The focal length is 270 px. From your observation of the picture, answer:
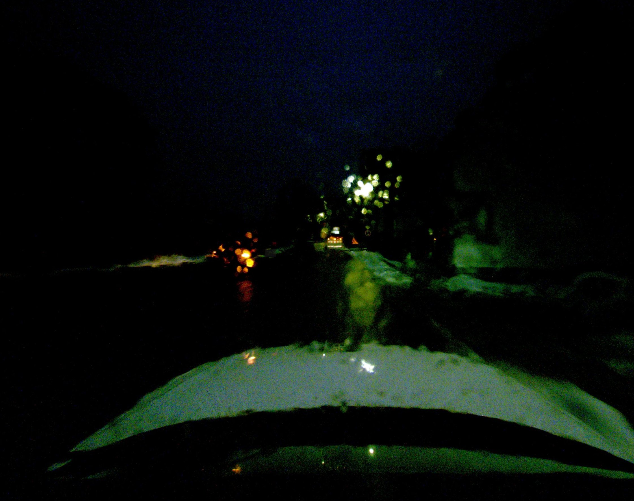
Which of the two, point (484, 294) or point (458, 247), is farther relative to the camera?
point (458, 247)

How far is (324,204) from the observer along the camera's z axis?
38.1m

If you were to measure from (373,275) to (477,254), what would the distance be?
4.04 metres

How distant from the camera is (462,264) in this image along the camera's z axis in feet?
32.0

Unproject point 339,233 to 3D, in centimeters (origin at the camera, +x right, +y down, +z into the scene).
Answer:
(324, -232, 3857)

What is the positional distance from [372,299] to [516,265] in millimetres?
6309

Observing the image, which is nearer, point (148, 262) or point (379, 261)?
point (379, 261)

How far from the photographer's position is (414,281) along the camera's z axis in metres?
9.61

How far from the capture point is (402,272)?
11.7 m

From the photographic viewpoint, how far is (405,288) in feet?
27.0

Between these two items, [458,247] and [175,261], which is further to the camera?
[175,261]

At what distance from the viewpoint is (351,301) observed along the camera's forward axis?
23.1 feet

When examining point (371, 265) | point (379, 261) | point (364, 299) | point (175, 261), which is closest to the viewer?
point (364, 299)

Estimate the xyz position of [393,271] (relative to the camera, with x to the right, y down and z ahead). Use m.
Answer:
(3.26, 0.88, 11.38)

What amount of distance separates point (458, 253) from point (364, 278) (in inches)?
142

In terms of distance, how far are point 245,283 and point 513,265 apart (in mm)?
9668

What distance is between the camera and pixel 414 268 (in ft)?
43.9

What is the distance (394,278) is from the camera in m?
9.69

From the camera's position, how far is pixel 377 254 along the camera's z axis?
2240 centimetres

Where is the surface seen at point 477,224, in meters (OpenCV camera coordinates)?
(5.92, -0.93, 9.68)

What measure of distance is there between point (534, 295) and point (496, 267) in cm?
211

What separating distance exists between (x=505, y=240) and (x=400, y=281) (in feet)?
13.7

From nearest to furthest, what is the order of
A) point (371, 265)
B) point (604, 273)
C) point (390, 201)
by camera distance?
point (604, 273) < point (371, 265) < point (390, 201)
